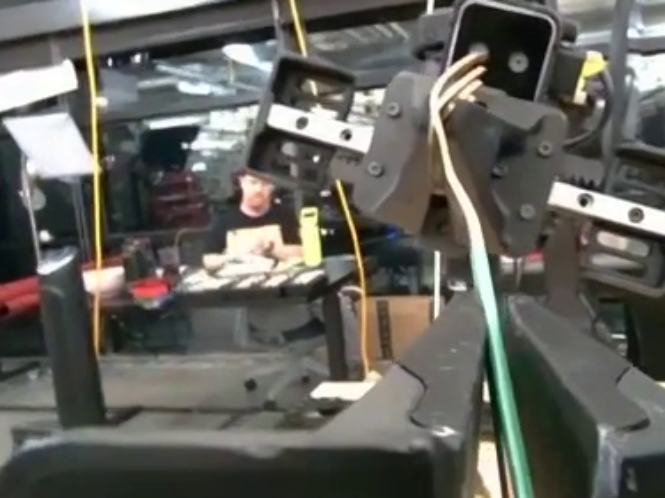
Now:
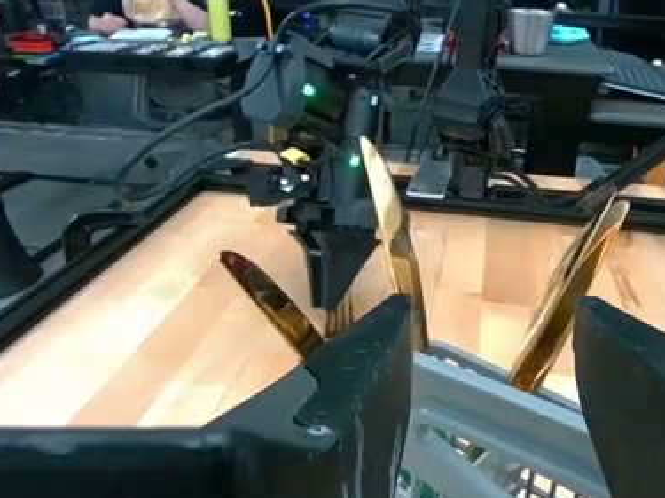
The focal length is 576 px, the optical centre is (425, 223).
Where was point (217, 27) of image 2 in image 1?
[309, 253]
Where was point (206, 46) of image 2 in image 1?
[299, 273]
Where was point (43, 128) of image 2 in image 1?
[156, 360]
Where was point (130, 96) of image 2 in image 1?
[233, 324]
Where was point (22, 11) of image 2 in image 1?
[144, 261]
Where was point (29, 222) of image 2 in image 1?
hidden
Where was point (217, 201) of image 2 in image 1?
hidden
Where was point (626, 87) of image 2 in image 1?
out of view
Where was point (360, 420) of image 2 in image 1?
on the gripper
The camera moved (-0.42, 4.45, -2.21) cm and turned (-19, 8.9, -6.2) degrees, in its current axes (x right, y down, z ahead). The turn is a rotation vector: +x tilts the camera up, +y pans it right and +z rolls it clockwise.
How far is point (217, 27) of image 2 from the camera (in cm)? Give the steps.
In image 1: (309, 253)
Lens distortion: small
Without the rotation = (309, 253) rotated by (19, -8.9, 6.2) degrees = (212, 35)
Disparity in y = 35 − 27 = 8 px, too small to triangulate
Estimated depth ≈ 239.3 cm
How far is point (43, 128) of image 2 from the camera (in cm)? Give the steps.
In image 1: (156, 360)
Lens distortion: small
Without the rotation = (156, 360) rotated by (19, -8.9, 6.2) degrees = (39, 133)
Disparity in y = 133 − 128 = 5 px, too small to triangulate
Estimated depth ≈ 363.8 cm
